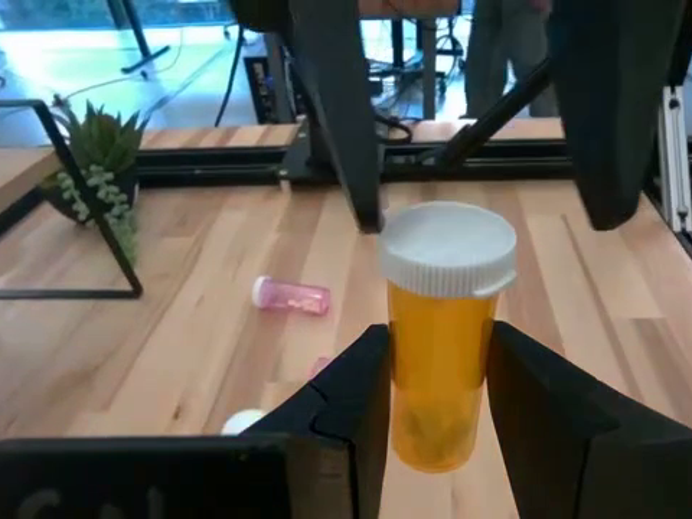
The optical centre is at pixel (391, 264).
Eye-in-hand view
<question>Measured from the camera, what are the coordinates of the pink bottle along x right, y down, z forward? Please use millimeters.</question>
<answer>(-98, 26, 397)</answer>
